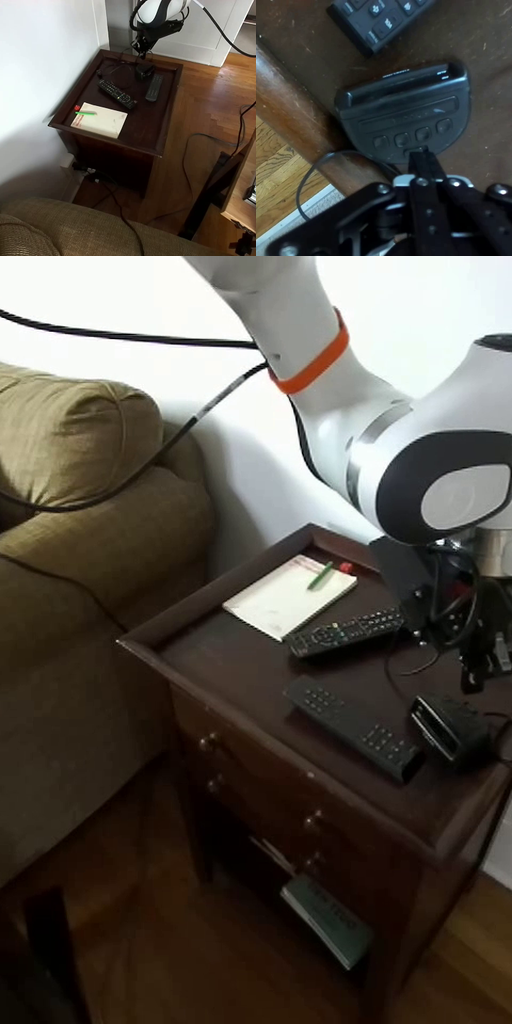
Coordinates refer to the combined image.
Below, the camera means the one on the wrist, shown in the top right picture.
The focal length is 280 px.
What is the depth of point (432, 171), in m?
0.14
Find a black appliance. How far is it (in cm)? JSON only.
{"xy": [406, 110], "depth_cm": 19.2}
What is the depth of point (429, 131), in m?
0.20
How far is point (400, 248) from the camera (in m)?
0.09
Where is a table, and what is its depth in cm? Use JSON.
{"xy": [272, 103], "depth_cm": 20.3}
